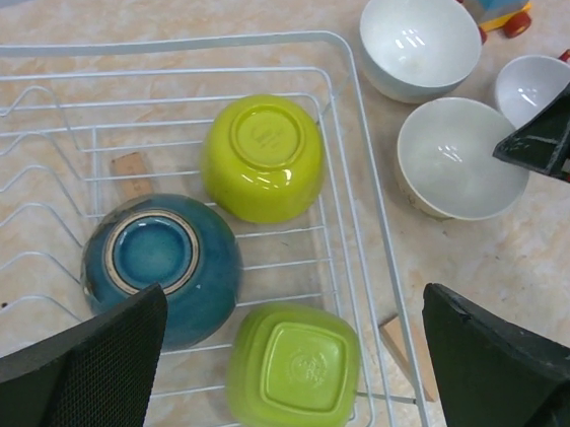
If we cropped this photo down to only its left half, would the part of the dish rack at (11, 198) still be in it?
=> yes
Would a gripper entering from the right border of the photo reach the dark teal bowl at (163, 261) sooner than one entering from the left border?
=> no
